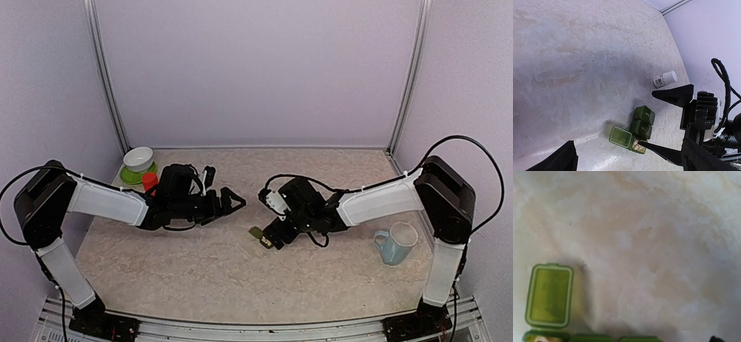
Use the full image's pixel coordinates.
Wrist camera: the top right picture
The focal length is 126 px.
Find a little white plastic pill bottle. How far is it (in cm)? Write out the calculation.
Pixel: (664, 79)
Edge pixels: (653, 83), (676, 75)
Span in pixels = √((676 − 653)² + (83 − 75)²) = 24 px
Actual span ≈ 6.4 cm
Distance = focal length × actual span / span in pixels = 126 × 6.4 / 24 = 33.6 cm
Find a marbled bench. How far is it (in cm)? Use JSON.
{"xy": [584, 53], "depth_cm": 20.2}
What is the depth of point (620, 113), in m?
0.223
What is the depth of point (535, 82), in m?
0.134
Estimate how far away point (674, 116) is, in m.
0.376
